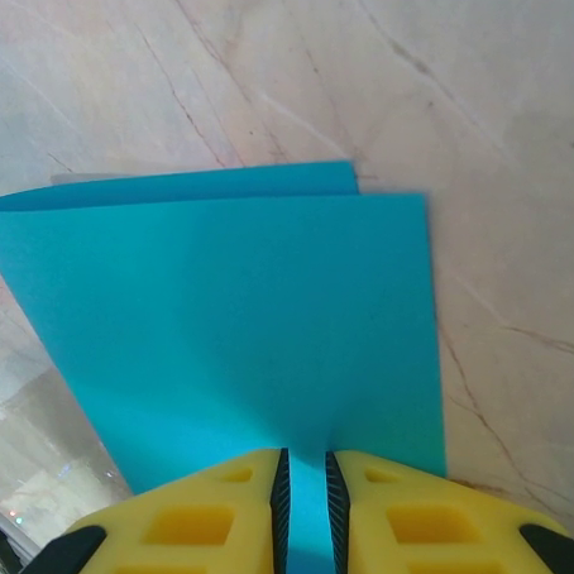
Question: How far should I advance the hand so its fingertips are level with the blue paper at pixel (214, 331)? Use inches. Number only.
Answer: 0.3

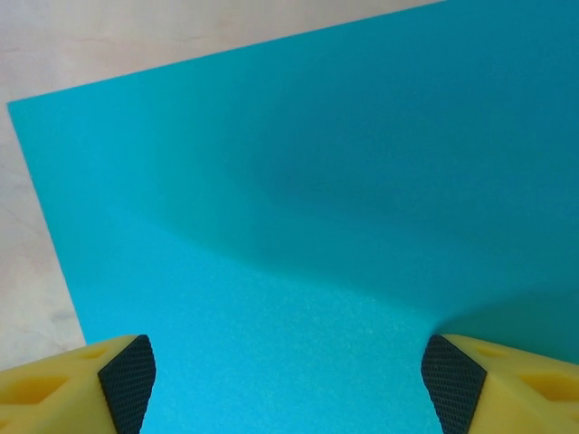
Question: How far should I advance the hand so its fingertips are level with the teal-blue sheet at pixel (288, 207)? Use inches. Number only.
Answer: 0.8

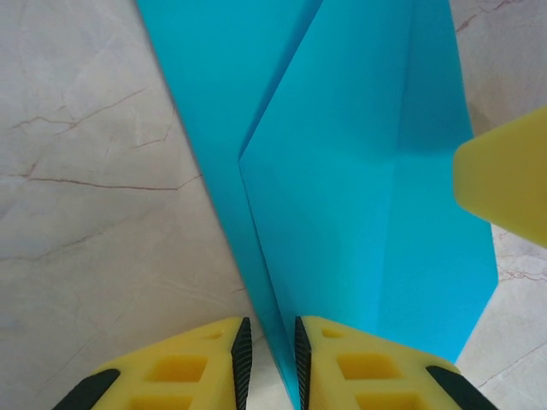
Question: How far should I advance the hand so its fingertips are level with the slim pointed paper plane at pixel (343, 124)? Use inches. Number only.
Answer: 1.0

